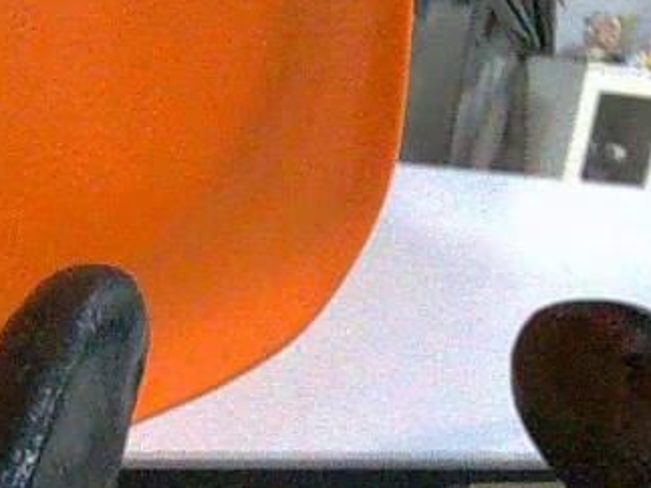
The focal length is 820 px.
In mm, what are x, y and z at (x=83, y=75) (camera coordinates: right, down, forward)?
(-54, -37, 180)

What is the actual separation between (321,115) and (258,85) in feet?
0.06

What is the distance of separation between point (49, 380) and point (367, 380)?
275 mm

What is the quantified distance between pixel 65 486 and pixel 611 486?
5.4 centimetres

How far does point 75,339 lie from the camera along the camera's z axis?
79 mm

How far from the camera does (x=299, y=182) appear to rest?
0.674 feet

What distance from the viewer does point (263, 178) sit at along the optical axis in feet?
0.67

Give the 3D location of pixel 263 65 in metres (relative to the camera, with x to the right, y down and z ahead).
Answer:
(-0.015, -0.043, 0.198)

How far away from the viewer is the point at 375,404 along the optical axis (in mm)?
316

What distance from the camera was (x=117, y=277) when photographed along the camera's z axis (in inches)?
3.83

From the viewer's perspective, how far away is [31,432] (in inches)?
2.55

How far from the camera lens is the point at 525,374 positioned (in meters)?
0.10

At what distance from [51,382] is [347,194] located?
0.14 metres

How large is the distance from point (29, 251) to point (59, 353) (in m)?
0.11

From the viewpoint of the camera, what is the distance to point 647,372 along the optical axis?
3.12 inches

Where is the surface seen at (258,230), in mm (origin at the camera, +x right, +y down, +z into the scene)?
(-17, -3, 204)

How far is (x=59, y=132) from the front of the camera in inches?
7.09

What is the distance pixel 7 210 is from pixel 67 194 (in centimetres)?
1.4
